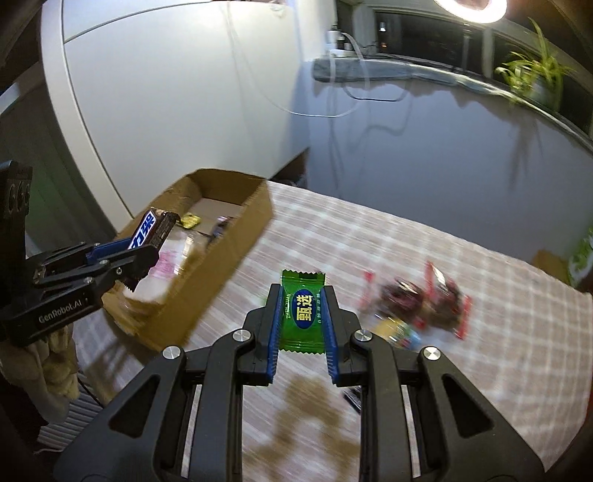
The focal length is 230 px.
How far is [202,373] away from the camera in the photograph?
0.207ft

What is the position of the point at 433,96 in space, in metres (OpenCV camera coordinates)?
(0.363, -0.382, 0.436)

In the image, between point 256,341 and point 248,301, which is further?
point 248,301

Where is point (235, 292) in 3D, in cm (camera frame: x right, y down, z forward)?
(-7.1, 6.0, 25.6)

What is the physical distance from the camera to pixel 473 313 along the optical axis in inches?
7.60

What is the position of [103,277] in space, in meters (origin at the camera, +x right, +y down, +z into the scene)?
(-0.122, 0.024, 0.106)

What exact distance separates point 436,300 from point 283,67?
0.658 metres

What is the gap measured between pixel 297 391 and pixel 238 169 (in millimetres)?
501

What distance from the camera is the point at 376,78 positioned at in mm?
486

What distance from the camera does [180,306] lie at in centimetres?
19.6

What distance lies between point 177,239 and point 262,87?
1.489ft

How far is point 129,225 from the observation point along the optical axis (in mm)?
274

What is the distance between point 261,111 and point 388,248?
0.475 metres

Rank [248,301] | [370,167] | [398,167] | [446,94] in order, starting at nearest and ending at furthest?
[248,301] → [446,94] → [398,167] → [370,167]

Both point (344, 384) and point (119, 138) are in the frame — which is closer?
point (344, 384)

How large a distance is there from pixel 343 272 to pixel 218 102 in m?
0.424

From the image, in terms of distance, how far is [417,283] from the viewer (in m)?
0.234

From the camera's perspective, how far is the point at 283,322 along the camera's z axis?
11.0cm

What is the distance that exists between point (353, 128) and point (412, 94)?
22.7 centimetres

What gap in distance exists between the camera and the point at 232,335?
0.254ft

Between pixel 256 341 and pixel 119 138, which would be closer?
pixel 256 341

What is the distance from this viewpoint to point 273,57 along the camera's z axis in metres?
0.464

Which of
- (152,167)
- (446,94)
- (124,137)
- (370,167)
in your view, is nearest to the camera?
(124,137)
